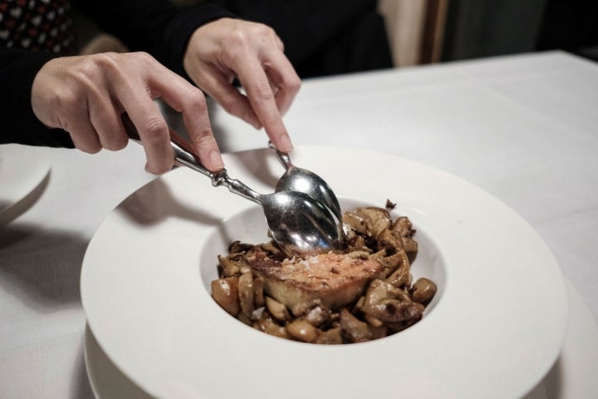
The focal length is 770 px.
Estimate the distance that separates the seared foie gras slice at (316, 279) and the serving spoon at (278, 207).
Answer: My estimate is 64 mm.
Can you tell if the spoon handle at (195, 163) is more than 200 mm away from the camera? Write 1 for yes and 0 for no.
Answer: 1
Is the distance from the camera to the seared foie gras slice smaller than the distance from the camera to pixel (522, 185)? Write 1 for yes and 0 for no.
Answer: 1
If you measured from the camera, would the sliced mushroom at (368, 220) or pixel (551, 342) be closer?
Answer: The closer one is pixel (551, 342).
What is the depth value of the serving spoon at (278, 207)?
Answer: It's roughly 453 mm from the lens.
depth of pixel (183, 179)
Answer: Maybe 471 mm.
